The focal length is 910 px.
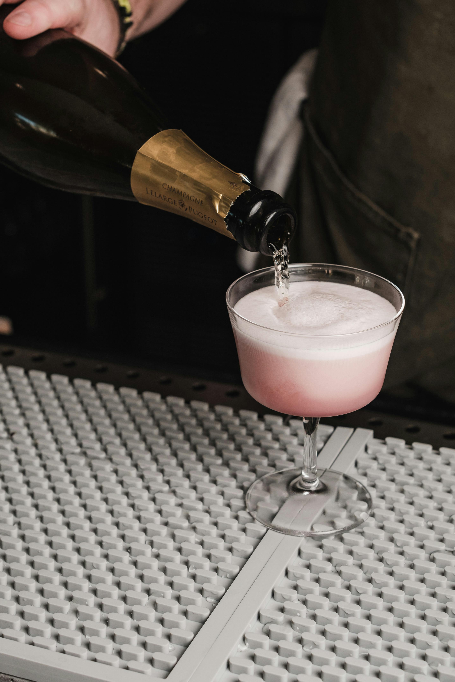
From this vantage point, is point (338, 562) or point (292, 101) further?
point (292, 101)

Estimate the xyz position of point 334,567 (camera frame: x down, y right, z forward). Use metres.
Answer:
(0.16, 0.07, 0.64)

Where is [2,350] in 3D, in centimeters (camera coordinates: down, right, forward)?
(1, -24, 97)

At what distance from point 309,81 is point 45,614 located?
972 millimetres

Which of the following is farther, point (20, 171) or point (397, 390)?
point (397, 390)

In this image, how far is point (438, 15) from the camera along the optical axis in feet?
3.48

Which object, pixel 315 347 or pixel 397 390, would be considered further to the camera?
pixel 397 390

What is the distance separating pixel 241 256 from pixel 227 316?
3.23 ft

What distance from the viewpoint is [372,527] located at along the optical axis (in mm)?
679

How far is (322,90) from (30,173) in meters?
0.50

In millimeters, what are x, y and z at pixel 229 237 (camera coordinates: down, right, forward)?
(-89, 2, 782)

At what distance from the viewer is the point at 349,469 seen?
0.76 metres

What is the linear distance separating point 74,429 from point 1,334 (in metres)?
0.26

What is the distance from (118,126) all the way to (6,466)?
33cm

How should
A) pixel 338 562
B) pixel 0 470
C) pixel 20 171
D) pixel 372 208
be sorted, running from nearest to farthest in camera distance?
pixel 338 562 → pixel 0 470 → pixel 20 171 → pixel 372 208

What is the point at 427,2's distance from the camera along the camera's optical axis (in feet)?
3.48

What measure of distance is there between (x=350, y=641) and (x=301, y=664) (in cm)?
4

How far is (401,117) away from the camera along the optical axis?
1129 mm

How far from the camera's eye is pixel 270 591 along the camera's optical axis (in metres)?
0.61

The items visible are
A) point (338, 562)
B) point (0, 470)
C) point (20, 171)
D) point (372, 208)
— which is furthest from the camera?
point (372, 208)

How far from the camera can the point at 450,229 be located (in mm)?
1145

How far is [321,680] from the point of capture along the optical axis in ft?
1.77

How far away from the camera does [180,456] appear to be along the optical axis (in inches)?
31.1
